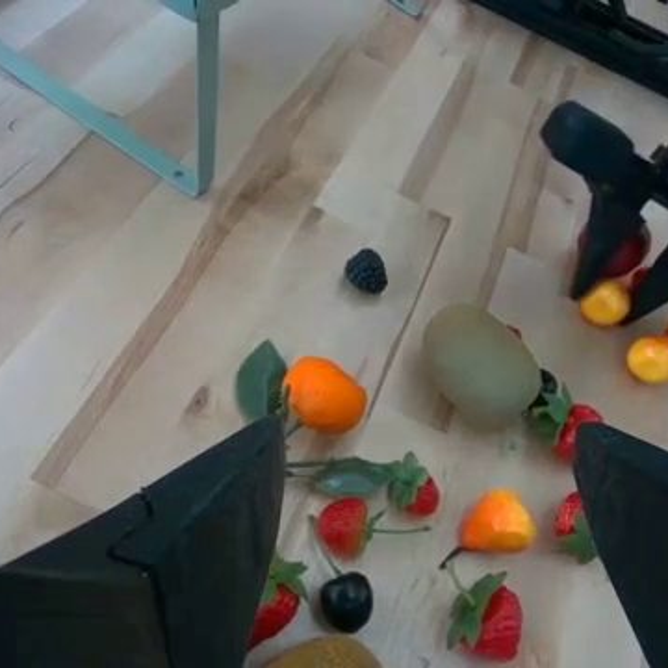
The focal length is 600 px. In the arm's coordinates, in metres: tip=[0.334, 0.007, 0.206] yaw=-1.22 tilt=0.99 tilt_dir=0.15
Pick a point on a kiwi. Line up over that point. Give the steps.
Kiwi: at (481, 368)
Spot straight below the gripper: (280, 621)
Offset right in the image: about 0.091 m
Offset up in the image: about 0.122 m
Image right, in the arm's axes = (cos(yaw), sin(yaw)) = (cos(-1.22), sin(-1.22)) = (0.344, -0.939)
Image up, in the arm's axes = (-sin(yaw), cos(yaw)) = (0.939, 0.344)
Move = offset right * image right + offset up * image up = 0.091 * (0.344, -0.939) + 0.122 * (0.939, 0.344) = (0.146, -0.043) m
New position = tip + move = (0.334, 0.007) + (0.146, -0.043) = (0.480, -0.036) m
Length of the move = sqrt(0.146^2 + (-0.043)^2) = 0.152 m
Lined up before the move (within 0.02 m)? 0.152 >= 0.02, so no
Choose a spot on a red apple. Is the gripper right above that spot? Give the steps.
Red apple: at (626, 260)
Spot straight below the gripper: (280, 621)
Offset right in the image: about 0.196 m
Offset up in the image: about 0.217 m
Image right, in the arm's axes = (cos(yaw), sin(yaw)) = (cos(-1.22), sin(-1.22)) = (0.344, -0.939)
Image up, in the arm's axes = (-sin(yaw), cos(yaw)) = (0.939, 0.344)
Move = offset right * image right + offset up * image up = 0.196 * (0.344, -0.939) + 0.217 * (0.939, 0.344) = (0.271, -0.109) m
New position = tip + move = (0.334, 0.007) + (0.271, -0.109) = (0.605, -0.102) m
Length of the move = sqrt(0.271^2 + (-0.109)^2) = 0.292 m
Lined up (within 0.02 m)? 0.292 >= 0.02, so no
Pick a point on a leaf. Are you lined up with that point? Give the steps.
Leaf: at (264, 368)
Spot straight below the gripper: (280, 621)
Offset right in the image: about -0.019 m
Offset up in the image: about 0.125 m
Image right, in the arm's axes = (cos(yaw), sin(yaw)) = (cos(-1.22), sin(-1.22)) = (0.344, -0.939)
Image up, in the arm's axes = (-sin(yaw), cos(yaw)) = (0.939, 0.344)
Move = offset right * image right + offset up * image up = -0.019 * (0.344, -0.939) + 0.125 * (0.939, 0.344) = (0.111, 0.061) m
New position = tip + move = (0.334, 0.007) + (0.111, 0.061) = (0.445, 0.068) m
Length of the move = sqrt(0.111^2 + 0.061^2) = 0.127 m
Lined up (within 0.02 m)? 0.127 >= 0.02, so no
